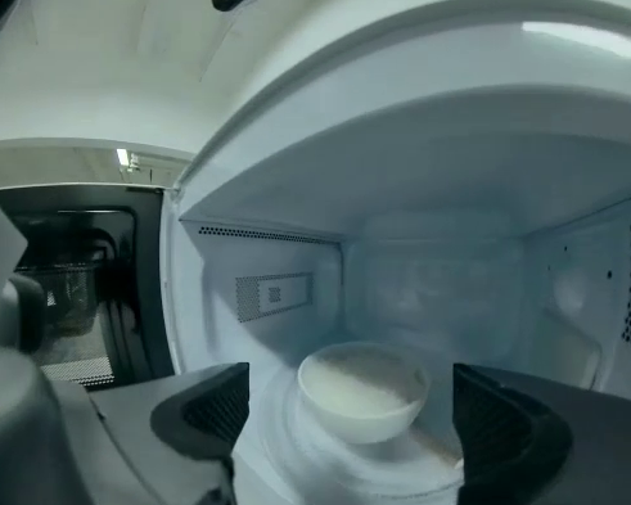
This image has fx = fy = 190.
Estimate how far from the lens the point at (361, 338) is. 30.6 centimetres
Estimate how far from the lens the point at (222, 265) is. 18.6 centimetres
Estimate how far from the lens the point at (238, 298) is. 21.0 centimetres
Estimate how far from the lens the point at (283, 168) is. 7.3 centimetres
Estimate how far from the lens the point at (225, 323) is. 19.3 centimetres
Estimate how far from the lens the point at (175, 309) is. 14.8 centimetres
